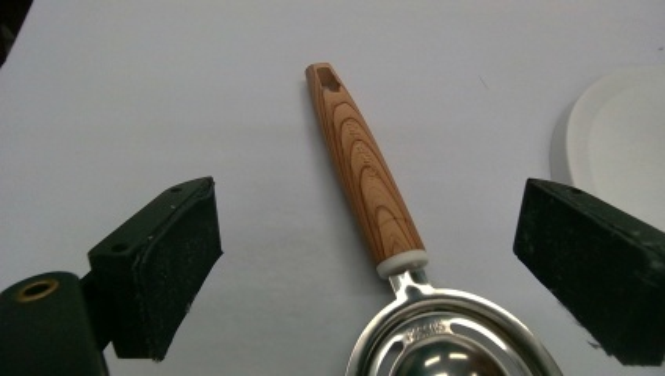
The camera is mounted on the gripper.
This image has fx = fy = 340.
measured distance the table cover located at (156, 101) to the point at (427, 54):
16 cm.
the table cover located at (156, 101) range from camera:
18 cm.
the point at (419, 310) compared to the point at (300, 218), nearer:
The point at (419, 310).
the point at (52, 292) compared to the point at (303, 32), nearer:
The point at (52, 292).
the point at (32, 28) depth (from camera):
20 cm.
measured depth of the point at (427, 54):
22 cm.
depth of the point at (290, 72):
20 cm.
range the point at (419, 310) to the point at (32, 28):
27 cm.
